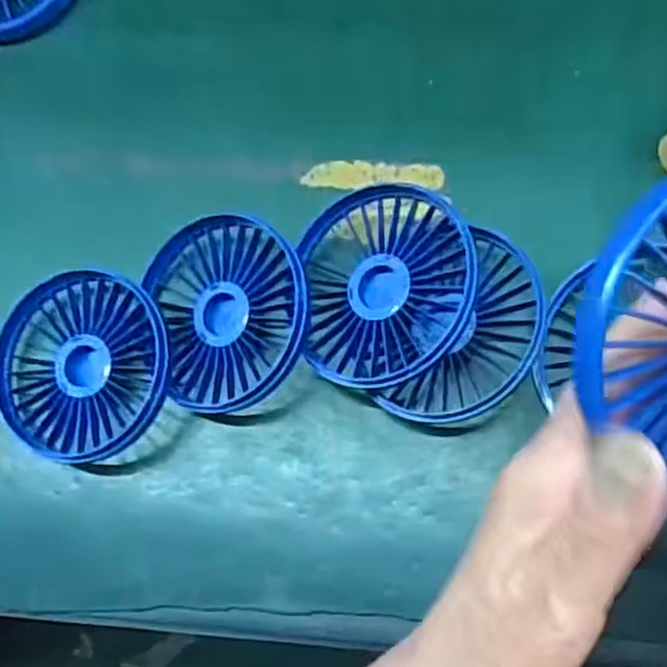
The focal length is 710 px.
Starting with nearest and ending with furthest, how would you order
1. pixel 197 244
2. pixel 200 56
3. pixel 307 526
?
pixel 307 526 → pixel 197 244 → pixel 200 56

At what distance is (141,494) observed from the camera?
33.9cm

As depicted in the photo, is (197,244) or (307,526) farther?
(197,244)

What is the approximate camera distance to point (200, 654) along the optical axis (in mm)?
997

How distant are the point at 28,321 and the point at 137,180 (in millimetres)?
87

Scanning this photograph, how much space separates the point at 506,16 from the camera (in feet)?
1.258

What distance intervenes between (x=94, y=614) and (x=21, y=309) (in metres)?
0.147

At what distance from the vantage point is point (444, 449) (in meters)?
0.317

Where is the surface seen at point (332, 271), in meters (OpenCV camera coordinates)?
(0.002, -0.025, 0.359)

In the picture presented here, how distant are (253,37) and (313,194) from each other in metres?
0.091

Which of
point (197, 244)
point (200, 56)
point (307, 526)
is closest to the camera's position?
point (307, 526)

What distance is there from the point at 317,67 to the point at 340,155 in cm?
4.9

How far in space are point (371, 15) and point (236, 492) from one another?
24.5 cm

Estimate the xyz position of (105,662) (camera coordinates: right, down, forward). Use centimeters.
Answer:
(-33.4, 48.7, 101.0)

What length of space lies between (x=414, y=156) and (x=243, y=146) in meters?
0.085

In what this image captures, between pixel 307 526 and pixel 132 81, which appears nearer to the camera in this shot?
pixel 307 526

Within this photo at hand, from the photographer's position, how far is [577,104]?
0.360 meters

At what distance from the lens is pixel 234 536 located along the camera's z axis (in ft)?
1.056

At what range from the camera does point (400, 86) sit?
15.19 inches

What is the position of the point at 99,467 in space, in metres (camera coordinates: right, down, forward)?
(-0.110, 0.067, 0.348)

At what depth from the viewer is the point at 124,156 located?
393 millimetres

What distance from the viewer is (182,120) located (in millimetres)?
395
